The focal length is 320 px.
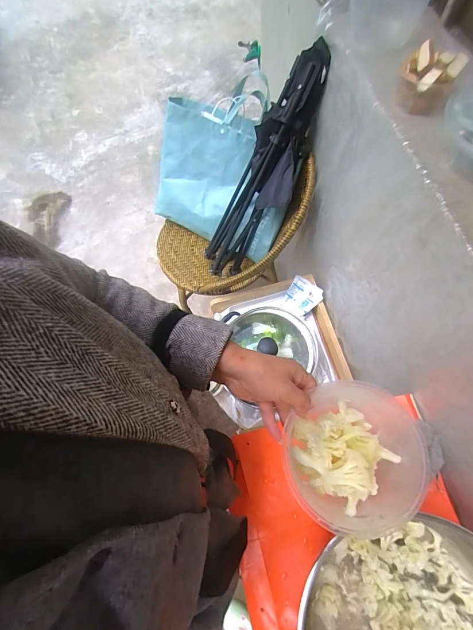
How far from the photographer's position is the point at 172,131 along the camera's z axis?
1.053m

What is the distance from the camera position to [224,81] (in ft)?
7.859

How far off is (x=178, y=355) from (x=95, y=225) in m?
1.869

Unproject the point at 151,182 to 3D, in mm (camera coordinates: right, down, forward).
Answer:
(-524, -819, 1996)

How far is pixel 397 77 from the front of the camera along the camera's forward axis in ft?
1.727

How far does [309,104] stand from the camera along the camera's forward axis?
0.795m

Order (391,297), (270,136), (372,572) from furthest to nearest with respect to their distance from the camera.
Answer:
(270,136) > (391,297) > (372,572)

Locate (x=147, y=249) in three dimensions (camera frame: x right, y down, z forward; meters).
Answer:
(-0.492, -0.359, 1.775)

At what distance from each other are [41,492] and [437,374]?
599 mm

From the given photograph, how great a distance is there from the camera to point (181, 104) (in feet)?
3.315

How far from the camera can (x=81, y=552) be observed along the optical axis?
5.83 inches

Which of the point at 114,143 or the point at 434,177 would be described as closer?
the point at 434,177

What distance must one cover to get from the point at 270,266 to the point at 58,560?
3.769 ft

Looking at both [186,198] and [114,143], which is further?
[114,143]

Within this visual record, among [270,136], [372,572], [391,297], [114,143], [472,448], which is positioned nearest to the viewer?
[372,572]

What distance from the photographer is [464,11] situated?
612 millimetres

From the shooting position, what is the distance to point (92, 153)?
2.217 m

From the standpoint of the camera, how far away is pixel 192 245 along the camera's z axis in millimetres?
1270

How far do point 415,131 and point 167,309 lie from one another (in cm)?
48.5

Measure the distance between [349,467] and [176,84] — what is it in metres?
2.821

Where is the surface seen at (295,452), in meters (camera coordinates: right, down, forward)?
(0.079, 0.182, 0.427)

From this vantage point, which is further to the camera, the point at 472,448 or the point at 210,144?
the point at 210,144

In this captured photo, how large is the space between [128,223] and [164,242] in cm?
77.6
